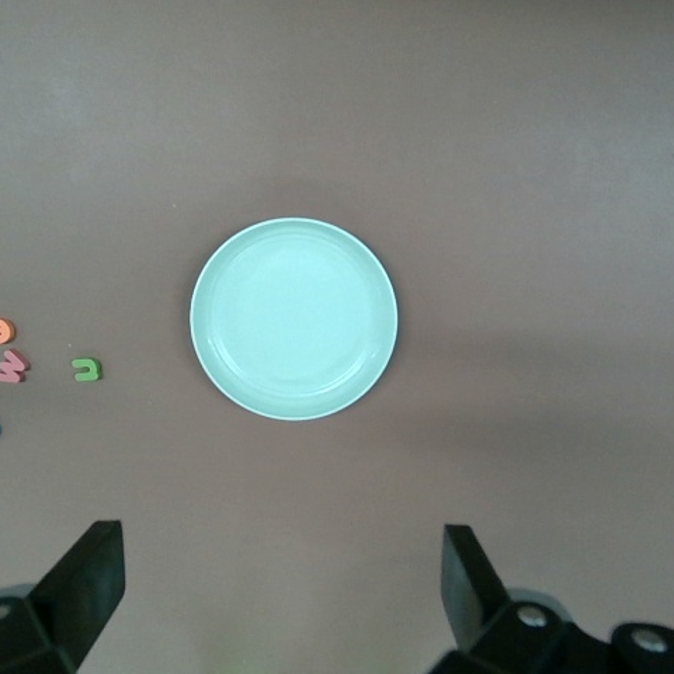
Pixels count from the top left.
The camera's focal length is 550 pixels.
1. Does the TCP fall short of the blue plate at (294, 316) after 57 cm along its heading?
no
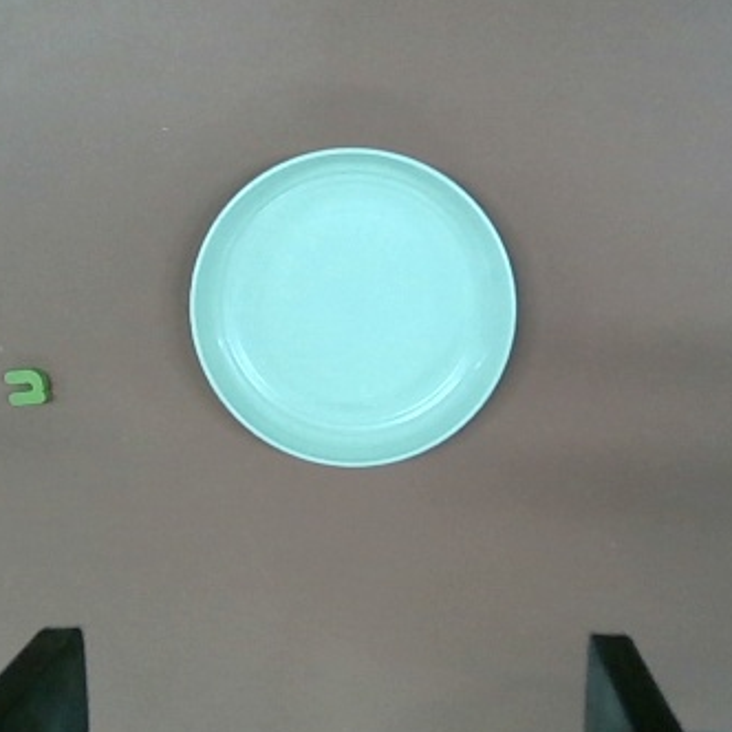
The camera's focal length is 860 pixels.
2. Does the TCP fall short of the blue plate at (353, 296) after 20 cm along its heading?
yes
